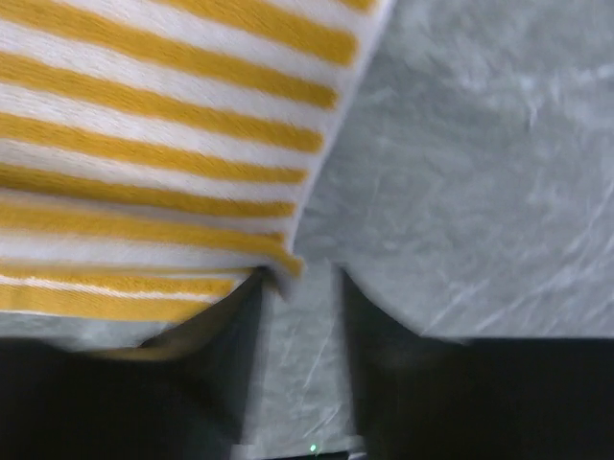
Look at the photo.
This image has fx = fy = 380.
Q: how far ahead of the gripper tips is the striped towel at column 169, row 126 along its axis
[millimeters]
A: About 28 millimeters
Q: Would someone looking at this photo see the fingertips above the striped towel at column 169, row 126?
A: No
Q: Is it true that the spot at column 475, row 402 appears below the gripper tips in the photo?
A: Yes
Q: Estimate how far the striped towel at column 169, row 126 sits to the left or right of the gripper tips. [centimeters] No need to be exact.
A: Left 4 centimeters
